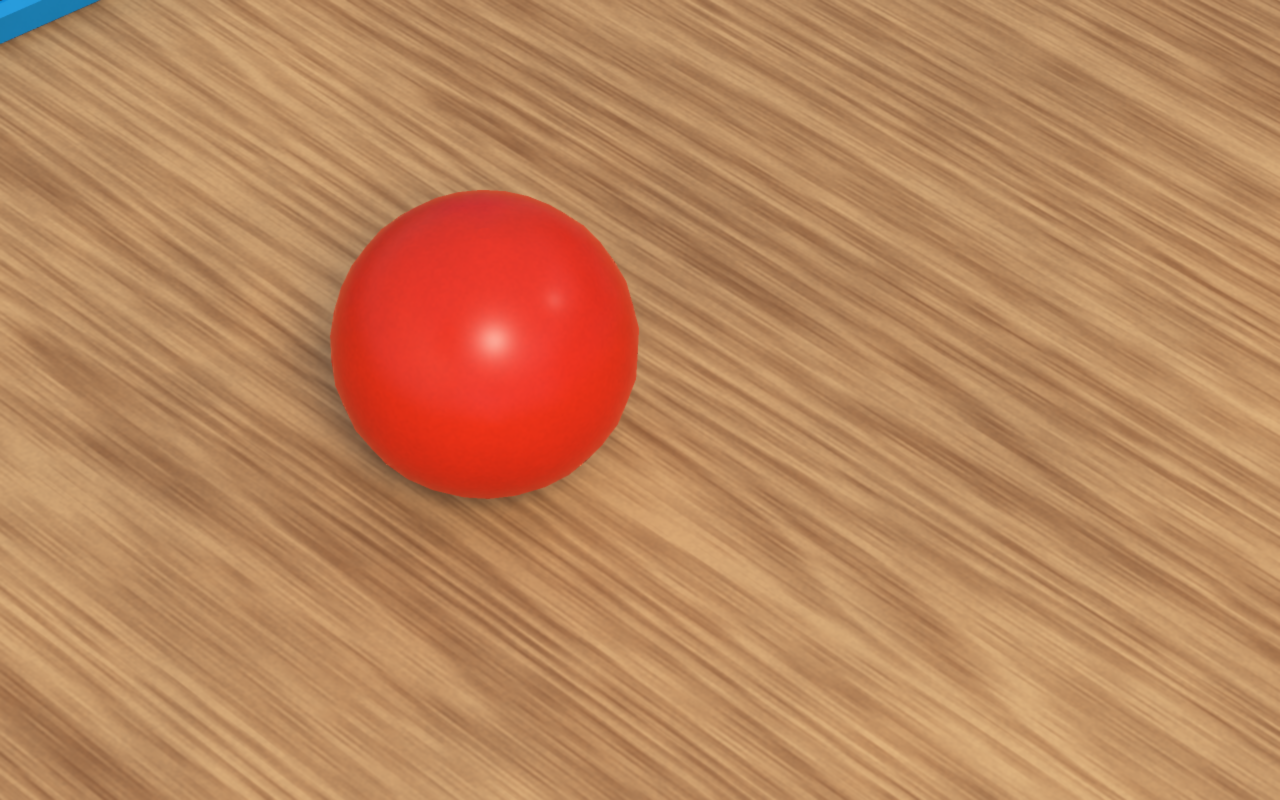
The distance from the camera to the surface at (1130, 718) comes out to 43 centimetres.
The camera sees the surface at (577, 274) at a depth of 43 centimetres.
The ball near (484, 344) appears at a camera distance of 42 centimetres.
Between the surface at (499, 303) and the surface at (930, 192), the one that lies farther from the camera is the surface at (930, 192).
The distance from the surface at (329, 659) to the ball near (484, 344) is 5 centimetres.
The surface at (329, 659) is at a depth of 43 centimetres.
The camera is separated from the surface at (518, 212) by 43 centimetres.
